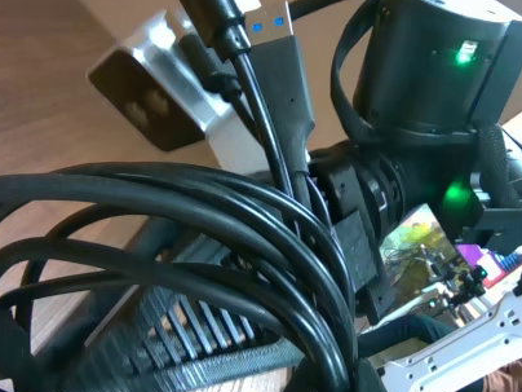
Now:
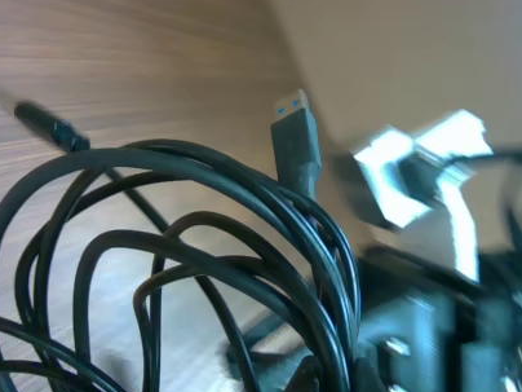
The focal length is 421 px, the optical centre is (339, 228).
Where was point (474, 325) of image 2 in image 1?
moved
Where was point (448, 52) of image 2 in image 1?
out of view
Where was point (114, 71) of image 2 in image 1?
out of view
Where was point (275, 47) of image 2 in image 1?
[77, 26]
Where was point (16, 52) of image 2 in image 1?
out of view
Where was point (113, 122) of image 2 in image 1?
out of view
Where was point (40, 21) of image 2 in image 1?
out of view
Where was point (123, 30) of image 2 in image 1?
out of view
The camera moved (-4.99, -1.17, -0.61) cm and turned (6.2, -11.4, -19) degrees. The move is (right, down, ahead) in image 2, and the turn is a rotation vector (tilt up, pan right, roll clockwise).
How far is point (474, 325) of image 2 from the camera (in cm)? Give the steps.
Same point in image 1: it moved, so can't triangulate
Depth ~ 16.5 cm
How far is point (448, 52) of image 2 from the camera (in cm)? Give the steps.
Same point in image 1: out of view, so can't triangulate
Depth ~ 79.9 cm
